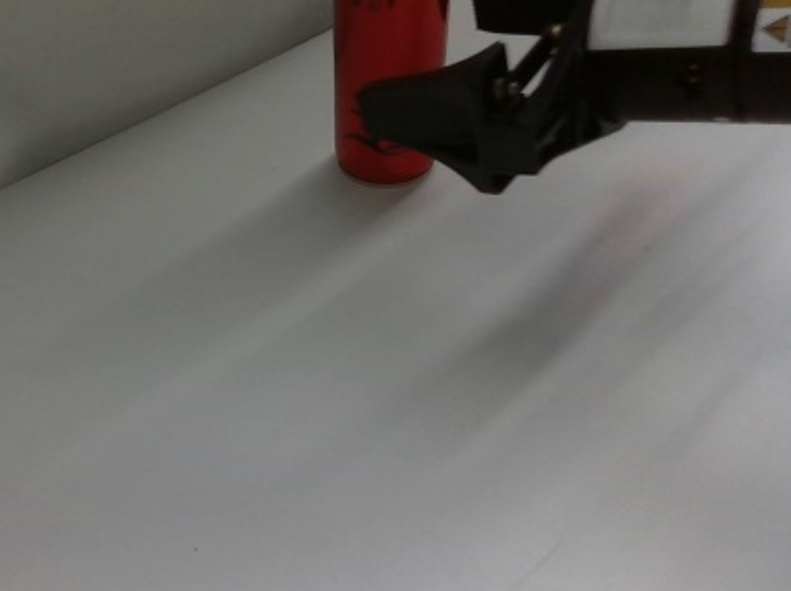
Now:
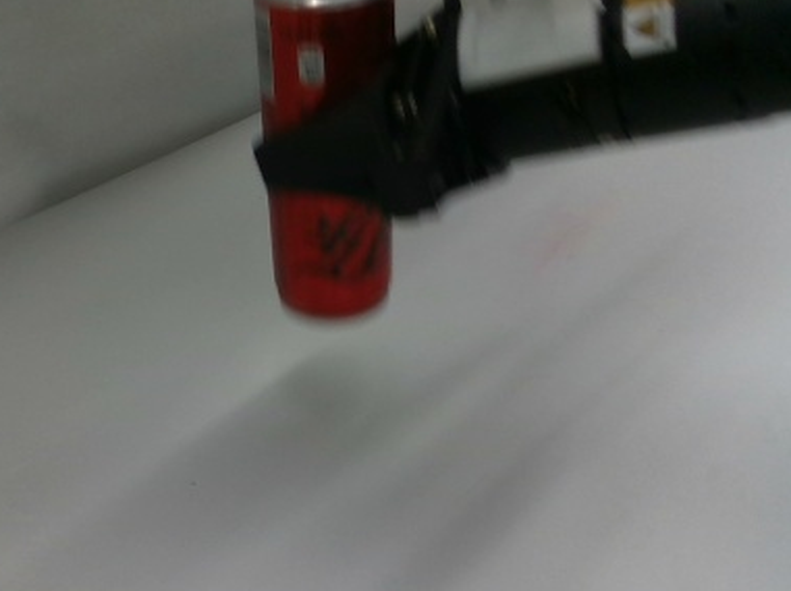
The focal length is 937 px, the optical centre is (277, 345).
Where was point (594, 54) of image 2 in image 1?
moved
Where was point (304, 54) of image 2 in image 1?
moved
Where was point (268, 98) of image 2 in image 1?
moved
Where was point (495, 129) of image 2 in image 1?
moved
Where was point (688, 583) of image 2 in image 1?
out of view
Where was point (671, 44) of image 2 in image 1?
moved
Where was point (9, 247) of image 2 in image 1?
out of view
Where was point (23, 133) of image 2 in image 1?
out of view
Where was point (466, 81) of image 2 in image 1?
moved
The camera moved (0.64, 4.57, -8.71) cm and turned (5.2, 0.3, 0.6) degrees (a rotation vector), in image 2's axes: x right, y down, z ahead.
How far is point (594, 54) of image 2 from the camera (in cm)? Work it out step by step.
Same point in image 1: it moved, so can't triangulate
Depth by eye ≈ 28.2 cm
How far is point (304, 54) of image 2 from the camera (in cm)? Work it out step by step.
Same point in image 1: it moved, so can't triangulate
Depth by eye ≈ 31.6 cm
